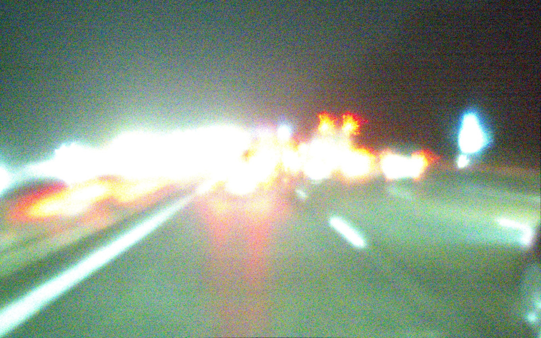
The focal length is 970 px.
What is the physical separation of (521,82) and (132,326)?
195ft

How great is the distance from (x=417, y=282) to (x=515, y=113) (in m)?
55.3

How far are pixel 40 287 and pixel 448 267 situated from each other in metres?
5.46

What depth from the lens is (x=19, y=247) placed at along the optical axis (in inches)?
491

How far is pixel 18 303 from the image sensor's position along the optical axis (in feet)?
30.9

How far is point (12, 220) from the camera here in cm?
1223

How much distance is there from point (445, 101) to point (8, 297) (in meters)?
57.7

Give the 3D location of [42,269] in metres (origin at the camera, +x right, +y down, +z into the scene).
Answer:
(-2.93, 1.33, 12.47)

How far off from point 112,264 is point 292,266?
8.27 feet

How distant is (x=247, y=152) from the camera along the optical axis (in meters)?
29.6

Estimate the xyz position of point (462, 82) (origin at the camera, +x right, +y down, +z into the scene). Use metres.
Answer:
(13.08, -5.57, 65.26)

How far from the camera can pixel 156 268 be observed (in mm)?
12683

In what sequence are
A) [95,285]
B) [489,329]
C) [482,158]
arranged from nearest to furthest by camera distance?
[489,329], [95,285], [482,158]

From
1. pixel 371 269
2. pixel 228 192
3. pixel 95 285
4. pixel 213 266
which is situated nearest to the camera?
pixel 95 285

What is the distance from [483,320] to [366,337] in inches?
58.2

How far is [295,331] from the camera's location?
834 cm

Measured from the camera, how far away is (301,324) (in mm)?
8793

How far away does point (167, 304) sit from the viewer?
981 centimetres

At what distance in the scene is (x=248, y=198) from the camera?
2957 centimetres

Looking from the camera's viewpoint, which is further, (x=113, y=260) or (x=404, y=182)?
(x=404, y=182)

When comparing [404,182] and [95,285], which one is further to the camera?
[404,182]

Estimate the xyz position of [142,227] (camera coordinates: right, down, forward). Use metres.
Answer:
(-2.45, 1.19, 18.72)
